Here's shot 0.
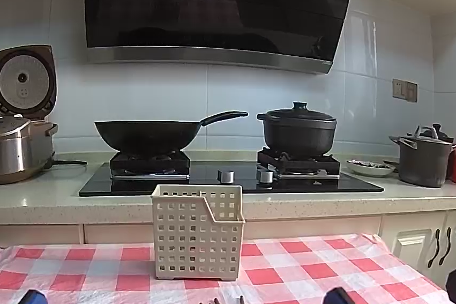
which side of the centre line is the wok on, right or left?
Left
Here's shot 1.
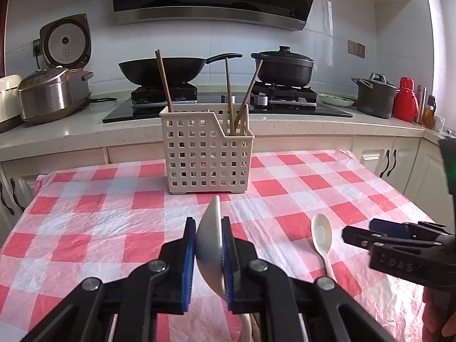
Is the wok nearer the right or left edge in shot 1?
Left
